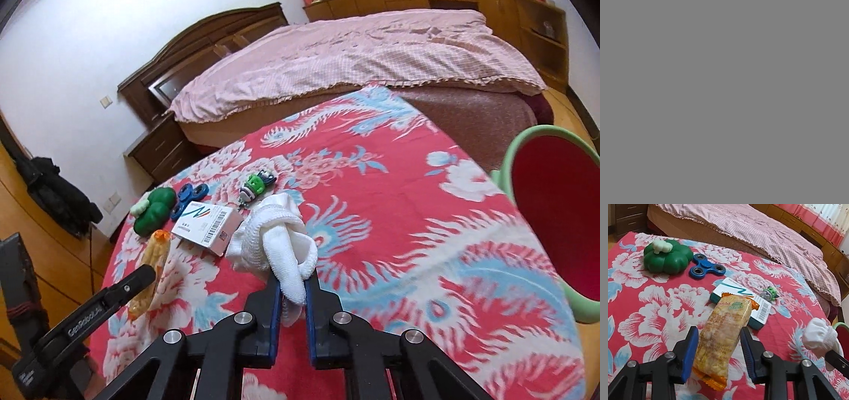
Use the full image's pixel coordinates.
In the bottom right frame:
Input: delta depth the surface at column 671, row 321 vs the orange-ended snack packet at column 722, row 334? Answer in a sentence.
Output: Along the optical axis, the surface at column 671, row 321 is offset behind the orange-ended snack packet at column 722, row 334 by 1.5 in.
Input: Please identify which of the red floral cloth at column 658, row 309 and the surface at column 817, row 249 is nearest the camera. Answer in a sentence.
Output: From the camera's viewpoint, the closer of the red floral cloth at column 658, row 309 and the surface at column 817, row 249 is the red floral cloth at column 658, row 309.
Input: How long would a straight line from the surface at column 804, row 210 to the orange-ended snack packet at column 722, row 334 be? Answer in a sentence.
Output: The straight-line distance between the surface at column 804, row 210 and the orange-ended snack packet at column 722, row 334 is 134.1 in.
